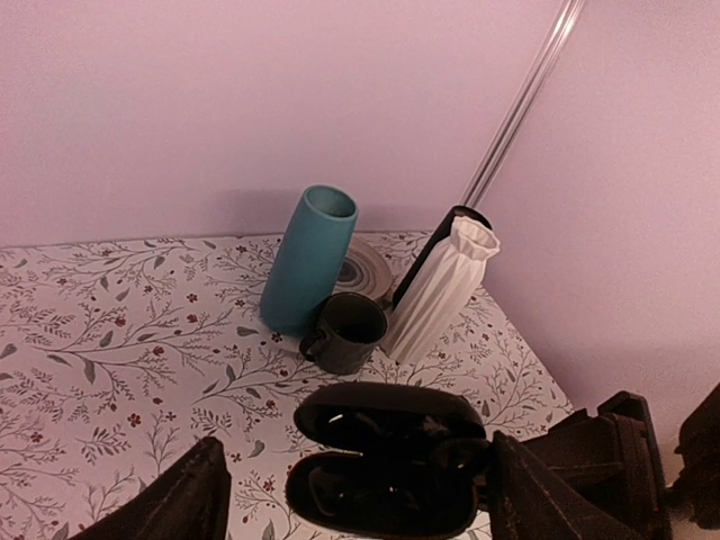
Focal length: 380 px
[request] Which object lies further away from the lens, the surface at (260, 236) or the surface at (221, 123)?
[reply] Looks like the surface at (260, 236).
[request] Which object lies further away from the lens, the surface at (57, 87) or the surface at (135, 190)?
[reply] Looks like the surface at (135, 190).
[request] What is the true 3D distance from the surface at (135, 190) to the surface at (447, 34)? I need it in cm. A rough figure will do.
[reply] I get 57 centimetres.
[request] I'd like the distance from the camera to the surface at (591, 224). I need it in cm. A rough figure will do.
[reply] Close to 65 centimetres.
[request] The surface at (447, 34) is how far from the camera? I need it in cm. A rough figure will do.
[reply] Close to 57 centimetres.
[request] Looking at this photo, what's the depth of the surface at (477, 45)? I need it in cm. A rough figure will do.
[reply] Approximately 61 centimetres.
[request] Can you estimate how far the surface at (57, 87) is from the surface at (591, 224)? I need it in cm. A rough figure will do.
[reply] I'd say 91 centimetres.
